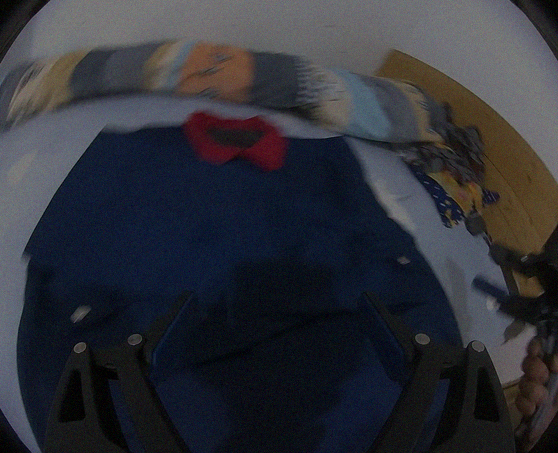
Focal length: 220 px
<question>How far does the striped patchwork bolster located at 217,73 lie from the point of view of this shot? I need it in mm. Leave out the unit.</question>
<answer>404</answer>
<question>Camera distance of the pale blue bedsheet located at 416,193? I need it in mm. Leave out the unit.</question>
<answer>526</answer>
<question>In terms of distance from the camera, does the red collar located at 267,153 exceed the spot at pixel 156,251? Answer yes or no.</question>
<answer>Yes.</answer>
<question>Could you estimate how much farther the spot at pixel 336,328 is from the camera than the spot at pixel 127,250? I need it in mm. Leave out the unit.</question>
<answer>37</answer>
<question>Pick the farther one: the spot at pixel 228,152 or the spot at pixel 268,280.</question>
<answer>spot at pixel 228,152</answer>
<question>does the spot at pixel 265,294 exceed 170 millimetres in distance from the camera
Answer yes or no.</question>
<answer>Yes.</answer>
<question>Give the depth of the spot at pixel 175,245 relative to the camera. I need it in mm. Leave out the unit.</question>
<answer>205</answer>
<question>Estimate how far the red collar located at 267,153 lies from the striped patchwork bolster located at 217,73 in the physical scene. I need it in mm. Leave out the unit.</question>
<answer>271</answer>
